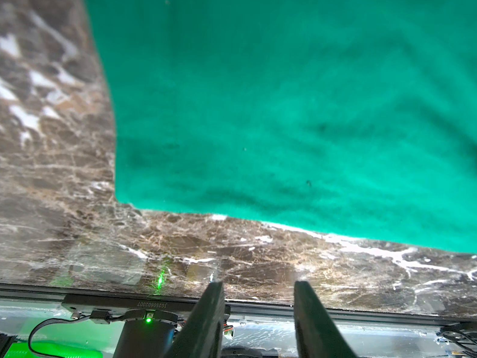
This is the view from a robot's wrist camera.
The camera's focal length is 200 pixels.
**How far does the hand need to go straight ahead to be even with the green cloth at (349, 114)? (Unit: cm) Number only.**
2.0

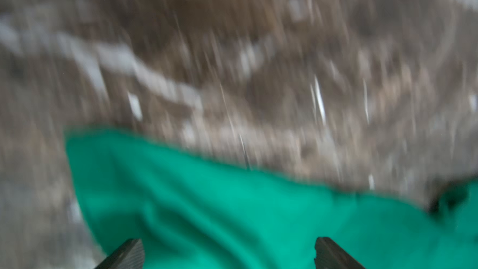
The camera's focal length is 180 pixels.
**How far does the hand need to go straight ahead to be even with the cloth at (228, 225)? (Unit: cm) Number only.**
3.8

